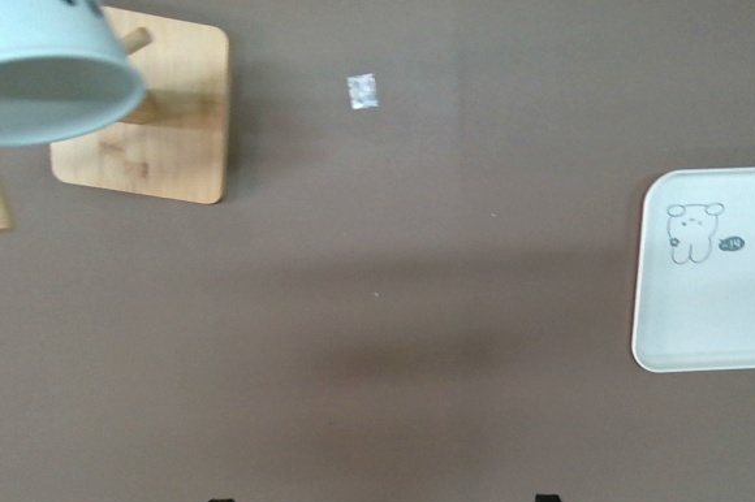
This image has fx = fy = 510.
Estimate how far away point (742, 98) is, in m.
0.488
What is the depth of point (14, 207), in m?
0.498
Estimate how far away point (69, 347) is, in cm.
54.3
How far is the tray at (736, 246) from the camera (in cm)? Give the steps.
Physical size: about 21.9 cm
Edges: (732, 169), (732, 368)
Apparent size = 368 - 169 = 199 px
Depth = focal length * physical size / apparent size = 510 * 21.9 / 199 = 56.1 cm
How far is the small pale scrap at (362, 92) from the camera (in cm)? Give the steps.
Physical size: about 2.9 cm
Edges: (360, 76), (365, 108)
Apparent size = sqrt((365 - 360)^2 + (108 - 76)^2) = 32 px
Depth = focal length * physical size / apparent size = 510 * 2.9 / 32 = 46.2 cm
